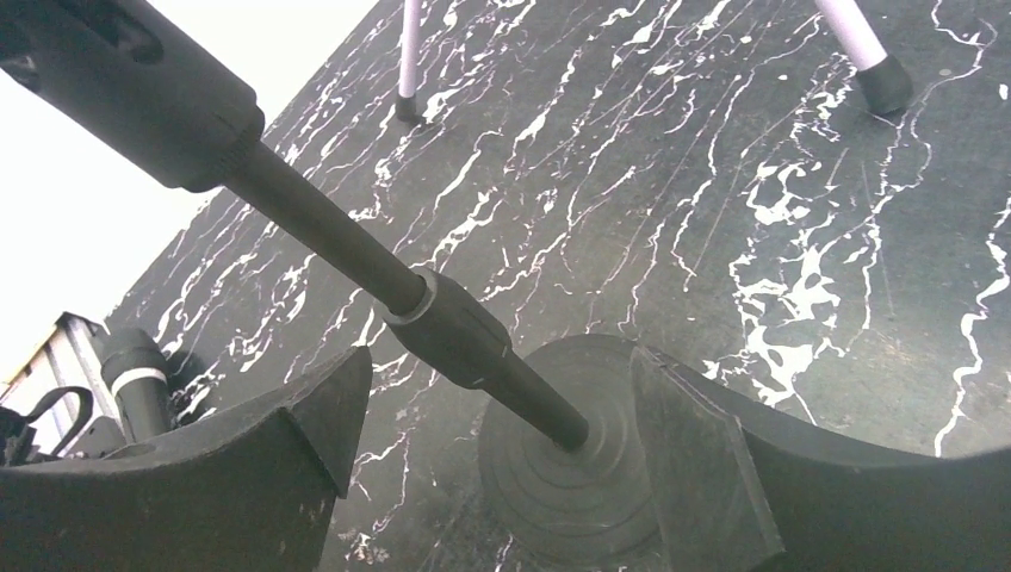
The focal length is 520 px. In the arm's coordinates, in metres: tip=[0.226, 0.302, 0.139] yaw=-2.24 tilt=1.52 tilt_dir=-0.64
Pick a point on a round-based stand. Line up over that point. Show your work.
Round-based stand: pixel (566, 497)
Where the gripper would land: (619, 473)
Error right in the picture ≈ -0.027 m
Error up in the picture ≈ -0.008 m
Picture right, in the arm's axes = (cos(yaw), sin(yaw)) = (cos(-2.24), sin(-2.24)) = (-0.620, -0.784)
Picture up, in the arm's axes = (-sin(yaw), cos(yaw)) = (0.784, -0.620)
Move = error right * picture right + error up * picture up = -0.027 * (-0.620, -0.784) + (-0.008) * (0.784, -0.620) = (0.010, 0.026) m
Goal = tip + move = (0.226, 0.302) + (0.010, 0.026) = (0.236, 0.328) m
Distance to move = sqrt(0.010^2 + 0.026^2) = 0.028 m
Lined up before moving (within 0.02 m)? 0.028 >= 0.02, so no
